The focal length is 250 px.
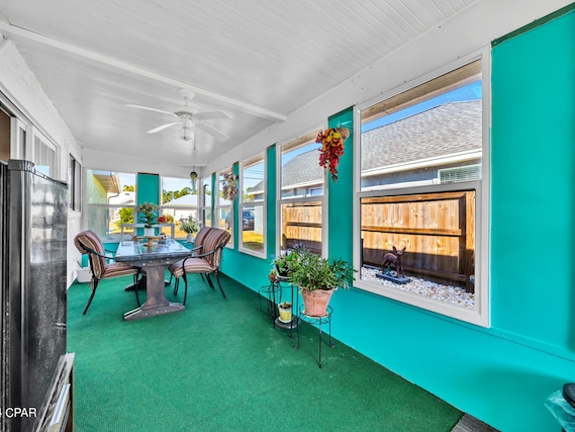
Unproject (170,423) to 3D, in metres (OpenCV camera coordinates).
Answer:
(-0.68, 1.21, 1.46)

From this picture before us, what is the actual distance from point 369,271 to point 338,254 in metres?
0.36

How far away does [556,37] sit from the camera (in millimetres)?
1222

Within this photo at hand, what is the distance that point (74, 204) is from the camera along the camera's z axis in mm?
4370

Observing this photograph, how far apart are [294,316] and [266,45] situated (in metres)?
2.45

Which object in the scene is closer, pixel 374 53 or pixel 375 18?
pixel 375 18

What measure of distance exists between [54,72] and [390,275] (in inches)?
137

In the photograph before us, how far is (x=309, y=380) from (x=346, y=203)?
1468mm

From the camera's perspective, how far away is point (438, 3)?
1508 millimetres

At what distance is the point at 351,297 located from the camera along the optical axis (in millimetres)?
2285

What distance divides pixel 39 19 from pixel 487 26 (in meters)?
2.81

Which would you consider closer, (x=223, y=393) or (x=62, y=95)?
(x=223, y=393)

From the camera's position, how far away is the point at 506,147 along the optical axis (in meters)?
1.38

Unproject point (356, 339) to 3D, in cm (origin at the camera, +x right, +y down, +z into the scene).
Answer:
(62, 110, 223)

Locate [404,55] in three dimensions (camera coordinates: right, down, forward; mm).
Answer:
(882, -1206, 1877)

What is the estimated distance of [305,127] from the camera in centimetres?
287

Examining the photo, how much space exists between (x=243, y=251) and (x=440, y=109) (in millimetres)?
3366

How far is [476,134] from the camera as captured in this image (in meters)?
1.56

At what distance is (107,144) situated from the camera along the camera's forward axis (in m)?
4.63

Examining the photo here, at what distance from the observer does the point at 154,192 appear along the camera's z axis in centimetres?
590

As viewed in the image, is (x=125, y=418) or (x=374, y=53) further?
(x=374, y=53)

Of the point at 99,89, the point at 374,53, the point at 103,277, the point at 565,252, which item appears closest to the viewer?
the point at 565,252

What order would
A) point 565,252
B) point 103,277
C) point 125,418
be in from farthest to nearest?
point 103,277 → point 125,418 → point 565,252
